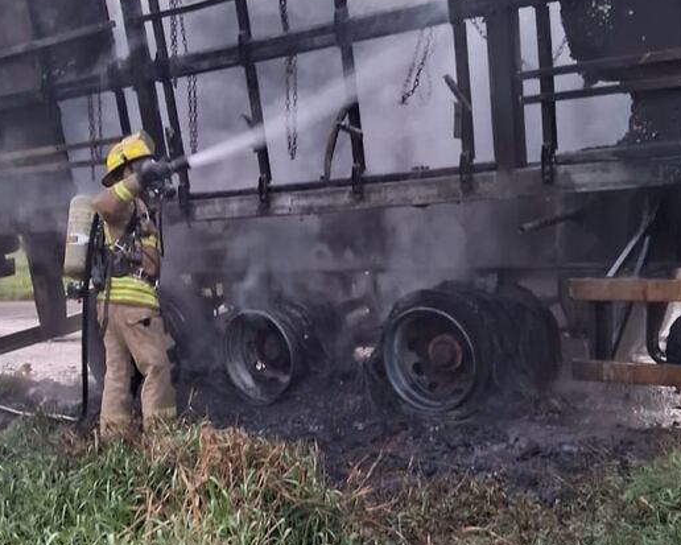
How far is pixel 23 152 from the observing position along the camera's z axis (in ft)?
24.8

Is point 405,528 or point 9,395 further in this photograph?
point 9,395

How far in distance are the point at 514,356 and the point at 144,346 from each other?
2.21 meters

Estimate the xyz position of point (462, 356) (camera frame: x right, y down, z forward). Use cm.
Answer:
(72, 50, 568)

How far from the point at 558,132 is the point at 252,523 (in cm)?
286

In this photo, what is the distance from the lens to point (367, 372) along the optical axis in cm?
606

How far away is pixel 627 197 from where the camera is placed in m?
5.21

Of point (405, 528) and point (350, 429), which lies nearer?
point (405, 528)

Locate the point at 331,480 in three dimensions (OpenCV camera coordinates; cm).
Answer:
(-5, 104, 476)

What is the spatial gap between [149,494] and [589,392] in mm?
3365

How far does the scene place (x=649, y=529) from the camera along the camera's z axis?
3.46 metres

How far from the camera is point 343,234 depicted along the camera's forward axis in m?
6.29

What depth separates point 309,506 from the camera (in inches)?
144

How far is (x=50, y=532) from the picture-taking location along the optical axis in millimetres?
3652

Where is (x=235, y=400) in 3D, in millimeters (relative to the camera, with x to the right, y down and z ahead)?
(-758, 921, 6817)

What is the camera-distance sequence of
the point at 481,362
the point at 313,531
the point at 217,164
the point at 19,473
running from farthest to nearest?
the point at 217,164 > the point at 481,362 > the point at 19,473 > the point at 313,531

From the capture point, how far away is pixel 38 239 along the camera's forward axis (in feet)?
26.3

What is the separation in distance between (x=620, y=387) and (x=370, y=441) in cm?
185

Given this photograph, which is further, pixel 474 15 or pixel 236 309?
pixel 236 309

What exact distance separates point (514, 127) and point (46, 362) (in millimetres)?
5848

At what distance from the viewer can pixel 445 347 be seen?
5758mm

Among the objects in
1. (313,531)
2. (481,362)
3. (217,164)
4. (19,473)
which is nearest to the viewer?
(313,531)

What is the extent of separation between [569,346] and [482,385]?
1105 mm
